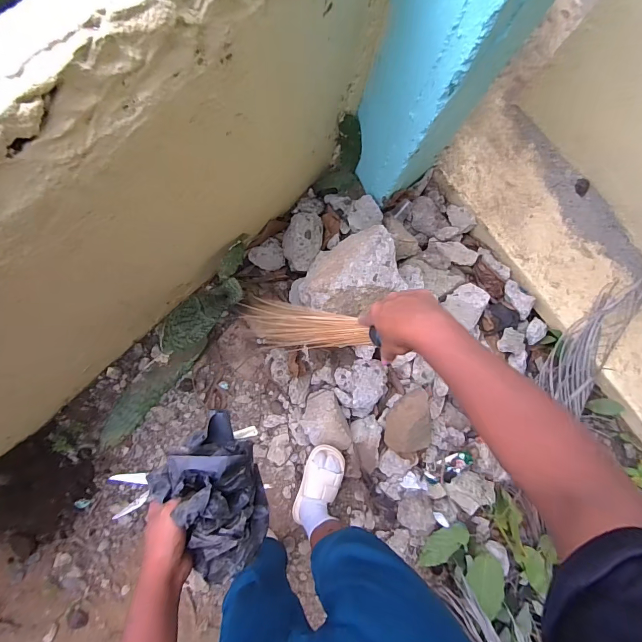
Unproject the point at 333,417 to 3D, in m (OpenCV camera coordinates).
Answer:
(0.033, 0.261, 1.020)

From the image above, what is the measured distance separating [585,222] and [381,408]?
847mm

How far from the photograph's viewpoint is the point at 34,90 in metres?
0.373

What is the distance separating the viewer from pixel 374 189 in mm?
1090

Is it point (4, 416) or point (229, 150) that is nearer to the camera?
point (229, 150)

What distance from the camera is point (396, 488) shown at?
1116 millimetres

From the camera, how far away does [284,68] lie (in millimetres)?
597

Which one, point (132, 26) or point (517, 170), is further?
point (517, 170)

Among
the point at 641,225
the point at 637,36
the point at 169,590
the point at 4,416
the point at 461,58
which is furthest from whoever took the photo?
the point at 641,225

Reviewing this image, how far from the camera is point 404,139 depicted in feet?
2.771

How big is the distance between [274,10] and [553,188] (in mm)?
1018

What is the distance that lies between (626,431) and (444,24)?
1275 millimetres

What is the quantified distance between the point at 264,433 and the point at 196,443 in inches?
26.30

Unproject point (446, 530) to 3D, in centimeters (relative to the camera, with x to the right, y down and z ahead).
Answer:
(37.4, 62.8, 112.9)

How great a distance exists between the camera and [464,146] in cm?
116.0

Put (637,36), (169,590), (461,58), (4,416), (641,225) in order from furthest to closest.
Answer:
(641,225)
(637,36)
(4,416)
(461,58)
(169,590)

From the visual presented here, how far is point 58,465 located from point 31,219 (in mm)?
723

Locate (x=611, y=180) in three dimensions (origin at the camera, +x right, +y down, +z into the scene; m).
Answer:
(0.855, -0.415, 1.111)

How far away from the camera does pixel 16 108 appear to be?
0.370m

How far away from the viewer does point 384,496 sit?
3.653 feet

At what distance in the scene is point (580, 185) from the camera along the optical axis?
1149mm

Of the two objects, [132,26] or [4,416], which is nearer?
[132,26]

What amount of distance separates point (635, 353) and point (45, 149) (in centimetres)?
144.3
